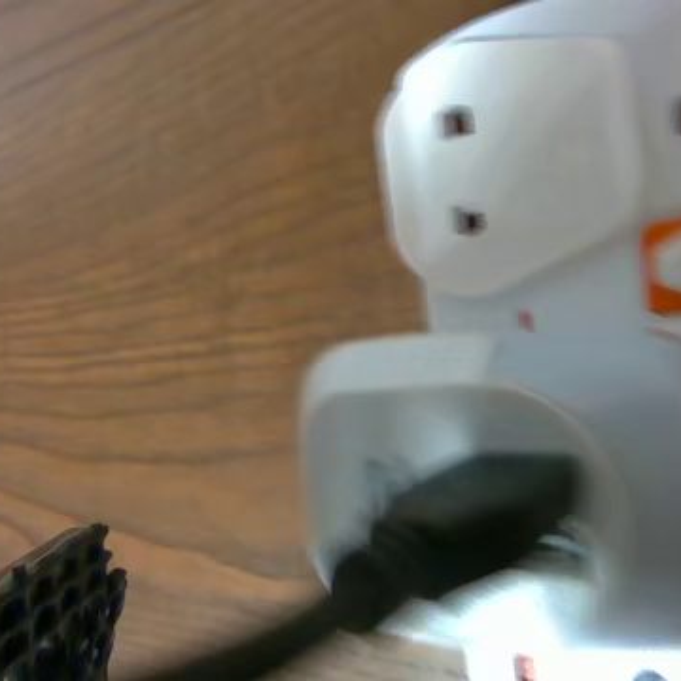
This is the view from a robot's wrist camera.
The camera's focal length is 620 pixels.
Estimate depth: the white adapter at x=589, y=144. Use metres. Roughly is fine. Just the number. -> 0.10
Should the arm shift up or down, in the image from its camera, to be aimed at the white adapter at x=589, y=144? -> up
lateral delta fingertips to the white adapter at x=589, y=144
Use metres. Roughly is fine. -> 0.03 to the right
